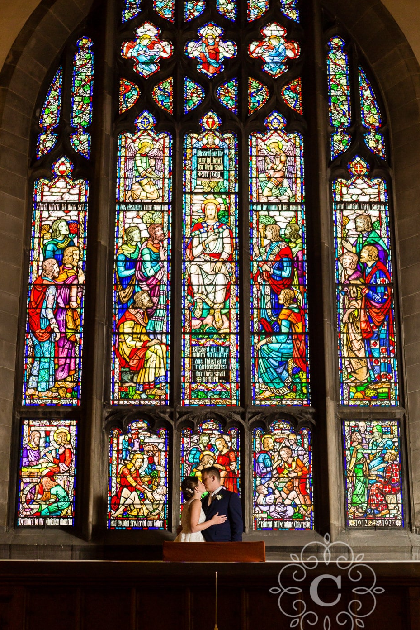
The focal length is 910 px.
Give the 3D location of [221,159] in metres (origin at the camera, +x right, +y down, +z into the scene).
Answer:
(0.12, -1.53, 8.95)

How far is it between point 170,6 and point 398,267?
368cm

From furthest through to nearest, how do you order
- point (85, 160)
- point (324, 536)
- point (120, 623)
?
point (85, 160)
point (324, 536)
point (120, 623)

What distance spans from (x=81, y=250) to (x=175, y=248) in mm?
887

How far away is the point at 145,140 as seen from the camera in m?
9.03

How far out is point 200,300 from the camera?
846 centimetres

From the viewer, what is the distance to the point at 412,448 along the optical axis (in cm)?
795

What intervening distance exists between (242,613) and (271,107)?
5.64 meters

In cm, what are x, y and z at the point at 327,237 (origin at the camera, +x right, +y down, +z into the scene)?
(110, -73, 855)

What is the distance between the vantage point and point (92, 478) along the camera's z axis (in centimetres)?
768

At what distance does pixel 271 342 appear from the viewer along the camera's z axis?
27.3ft

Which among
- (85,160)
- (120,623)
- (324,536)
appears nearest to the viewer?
(120,623)

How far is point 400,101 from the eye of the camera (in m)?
9.02

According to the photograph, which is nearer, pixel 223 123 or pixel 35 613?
pixel 35 613

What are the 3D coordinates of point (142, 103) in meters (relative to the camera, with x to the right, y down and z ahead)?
(-0.68, -2.12, 9.10)

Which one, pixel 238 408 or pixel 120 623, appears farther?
pixel 238 408

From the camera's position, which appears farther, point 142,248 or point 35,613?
point 142,248

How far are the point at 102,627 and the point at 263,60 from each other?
6.29 meters

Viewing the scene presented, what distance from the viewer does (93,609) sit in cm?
492

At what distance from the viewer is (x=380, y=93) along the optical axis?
9228 millimetres

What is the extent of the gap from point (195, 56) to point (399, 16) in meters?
2.08

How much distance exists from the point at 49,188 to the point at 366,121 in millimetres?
3241

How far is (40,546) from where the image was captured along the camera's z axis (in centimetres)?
748
